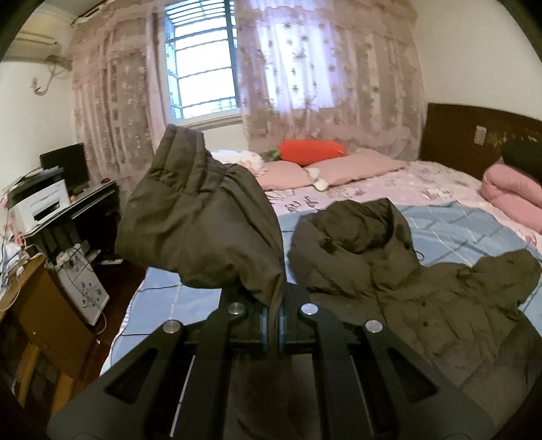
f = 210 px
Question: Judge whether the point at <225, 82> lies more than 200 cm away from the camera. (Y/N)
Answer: N

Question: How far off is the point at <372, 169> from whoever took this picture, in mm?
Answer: Around 1161 mm

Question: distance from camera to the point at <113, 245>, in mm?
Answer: Around 1238 mm

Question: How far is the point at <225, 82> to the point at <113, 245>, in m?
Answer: Around 1.54 m

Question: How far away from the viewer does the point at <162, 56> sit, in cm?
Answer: Around 108 cm

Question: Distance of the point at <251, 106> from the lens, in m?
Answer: Around 1.25 m

